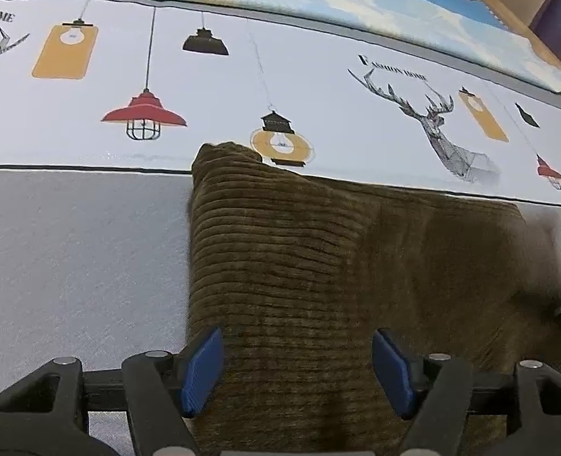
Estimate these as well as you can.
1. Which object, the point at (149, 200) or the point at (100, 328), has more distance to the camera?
The point at (149, 200).
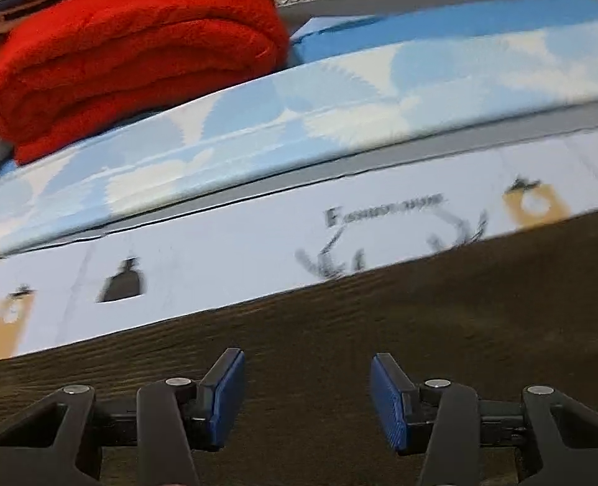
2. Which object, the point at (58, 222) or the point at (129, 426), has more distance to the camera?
The point at (58, 222).
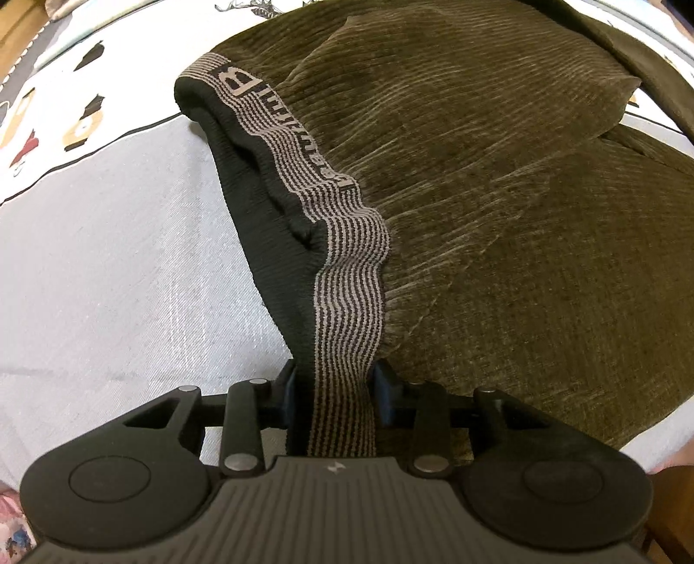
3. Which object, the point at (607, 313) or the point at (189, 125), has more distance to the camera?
The point at (189, 125).
